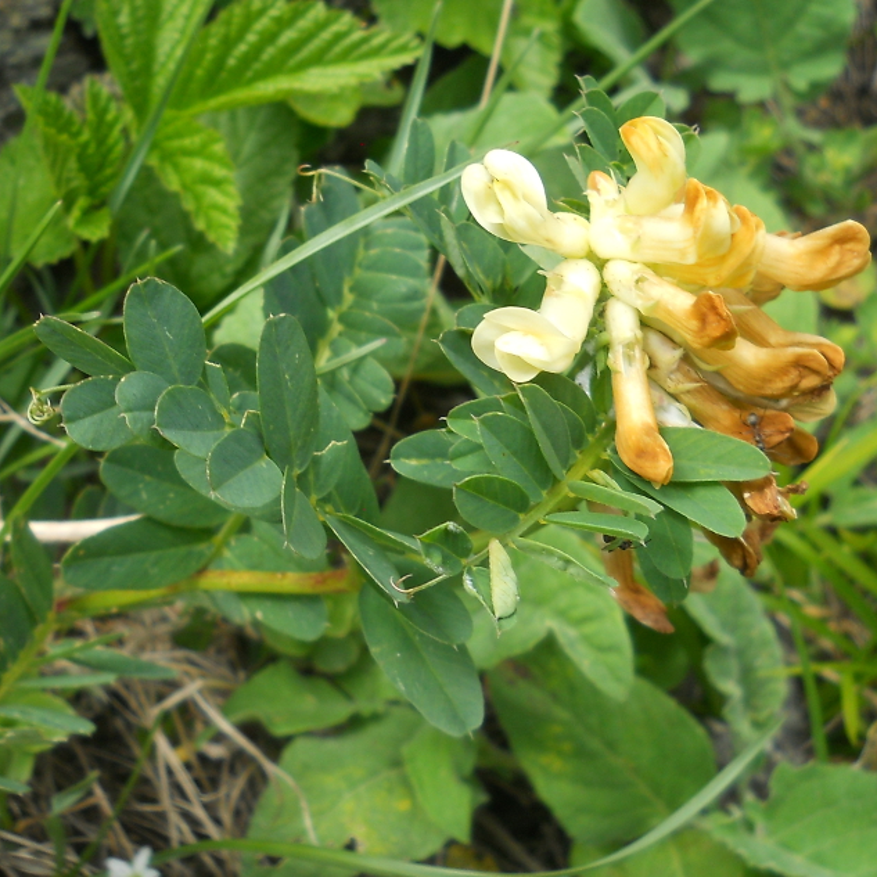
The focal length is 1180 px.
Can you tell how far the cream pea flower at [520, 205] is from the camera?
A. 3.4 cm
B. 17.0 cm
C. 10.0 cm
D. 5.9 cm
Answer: B
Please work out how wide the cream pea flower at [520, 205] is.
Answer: 1.1 cm
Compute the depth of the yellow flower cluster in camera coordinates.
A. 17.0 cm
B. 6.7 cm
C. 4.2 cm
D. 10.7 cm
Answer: A
